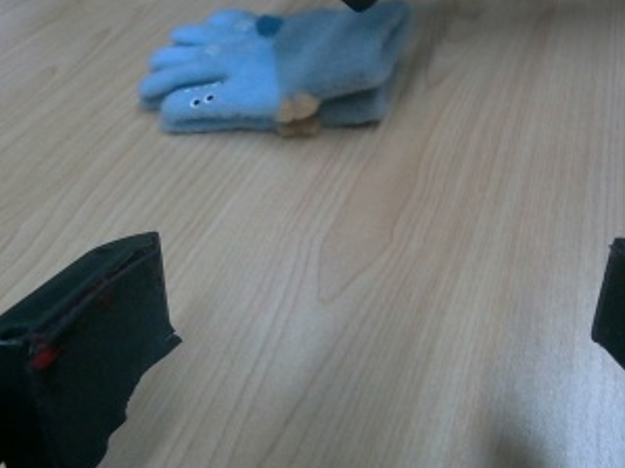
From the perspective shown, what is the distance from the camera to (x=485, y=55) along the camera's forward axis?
23.0cm

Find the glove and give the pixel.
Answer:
[281, 74]

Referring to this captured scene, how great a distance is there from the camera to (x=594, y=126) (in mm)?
183

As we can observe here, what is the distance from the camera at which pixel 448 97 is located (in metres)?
0.210

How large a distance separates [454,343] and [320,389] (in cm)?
4.1

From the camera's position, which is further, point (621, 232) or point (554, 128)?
point (554, 128)

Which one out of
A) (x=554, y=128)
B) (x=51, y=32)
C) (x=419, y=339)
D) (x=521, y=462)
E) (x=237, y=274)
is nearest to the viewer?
(x=521, y=462)

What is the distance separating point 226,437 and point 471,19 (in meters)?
0.252

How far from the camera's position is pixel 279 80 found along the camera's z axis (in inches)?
8.11

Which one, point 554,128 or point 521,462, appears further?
point 554,128

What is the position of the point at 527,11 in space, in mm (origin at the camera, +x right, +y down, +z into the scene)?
(125, -130, 257)

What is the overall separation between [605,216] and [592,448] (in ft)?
0.268

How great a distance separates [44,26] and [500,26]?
0.306 m

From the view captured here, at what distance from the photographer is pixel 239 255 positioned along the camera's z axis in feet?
0.534

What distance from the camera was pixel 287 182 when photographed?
185 millimetres

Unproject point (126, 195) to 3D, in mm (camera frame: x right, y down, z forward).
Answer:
(-77, -16, 193)

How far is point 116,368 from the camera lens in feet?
0.239

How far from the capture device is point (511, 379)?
120 millimetres
